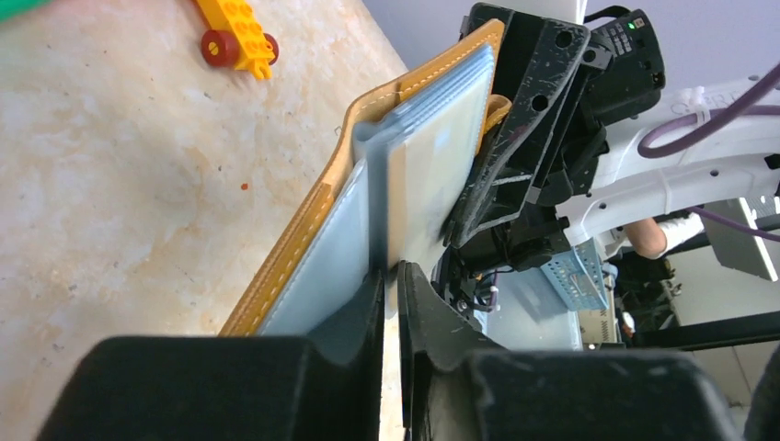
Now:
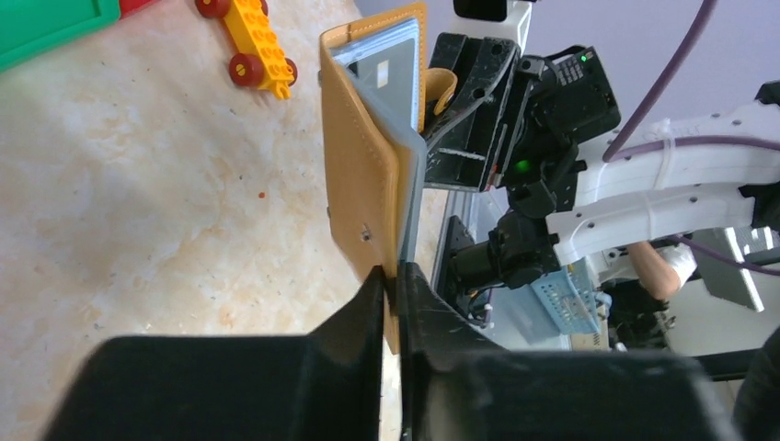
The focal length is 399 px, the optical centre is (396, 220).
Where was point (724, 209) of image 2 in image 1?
[748, 180]
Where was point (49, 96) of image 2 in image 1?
out of view
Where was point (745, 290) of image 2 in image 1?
[759, 260]
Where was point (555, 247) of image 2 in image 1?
[565, 231]
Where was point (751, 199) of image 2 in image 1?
[778, 170]
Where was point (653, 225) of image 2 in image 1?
[669, 201]
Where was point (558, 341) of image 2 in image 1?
[566, 318]
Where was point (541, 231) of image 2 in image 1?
[549, 216]
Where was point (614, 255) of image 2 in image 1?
[622, 229]
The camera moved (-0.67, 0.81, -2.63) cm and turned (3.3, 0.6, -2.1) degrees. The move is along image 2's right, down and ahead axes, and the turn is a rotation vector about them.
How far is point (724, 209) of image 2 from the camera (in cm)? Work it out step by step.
In image 1: (748, 180)
Lens distortion: small
With the camera's turn undone = (748, 180) rotated by (-3.3, -0.6, 2.1) degrees = (740, 216)
Disparity in x = 740 − 724 = 16 px
Pixels from centre = 740 − 396 = 344 px
Depth = (focal length × move right − pixels from centre × move ahead) / disparity = (399 × (-0.67) − 344 × (-2.63)) / 16 = (-267.33 − (-904.72)) / 16 = 637.39 / 16 = 39.8 cm
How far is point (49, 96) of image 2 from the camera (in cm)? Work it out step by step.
In image 1: out of view, so can't triangulate
Depth ≈ 22.0 cm
